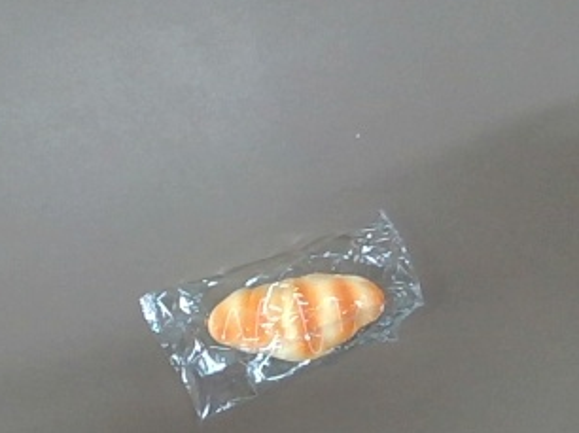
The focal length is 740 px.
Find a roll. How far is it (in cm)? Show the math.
Location: (296, 314)
Endpoints: (213, 339), (385, 300)
Size in the image = sqrt((385 - 213)^2 + (339 - 300)^2) = 176 px
Real size: about 13.3 cm
Depth = focal length * real size / size in the image = 740 * 13.3 / 176 = 55.9 cm
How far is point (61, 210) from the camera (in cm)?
55.5
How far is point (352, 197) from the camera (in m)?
0.561
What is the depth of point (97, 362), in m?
0.564
